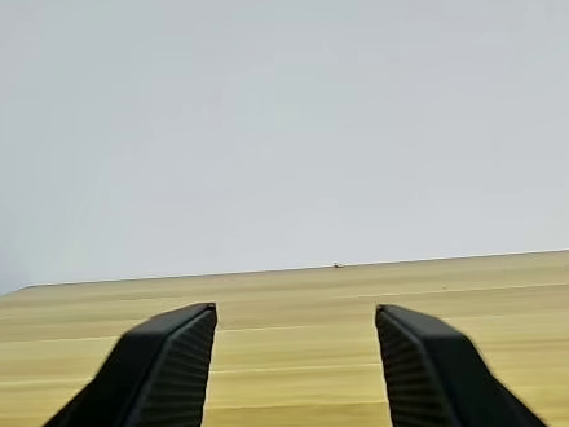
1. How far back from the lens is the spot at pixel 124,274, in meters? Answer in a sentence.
In this image, the depth of the spot at pixel 124,274 is roughly 0.789 m.
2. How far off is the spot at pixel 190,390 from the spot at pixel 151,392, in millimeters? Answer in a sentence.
Taking depth into account, the spot at pixel 151,392 and the spot at pixel 190,390 are 19 mm apart.
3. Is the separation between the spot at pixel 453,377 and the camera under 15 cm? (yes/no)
yes
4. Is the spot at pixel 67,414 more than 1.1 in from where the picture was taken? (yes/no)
yes
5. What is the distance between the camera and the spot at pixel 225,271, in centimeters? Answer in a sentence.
The camera is separated from the spot at pixel 225,271 by 77.3 cm.
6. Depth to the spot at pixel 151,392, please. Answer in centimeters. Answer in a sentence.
From the lens, the spot at pixel 151,392 is about 6.0 cm away.
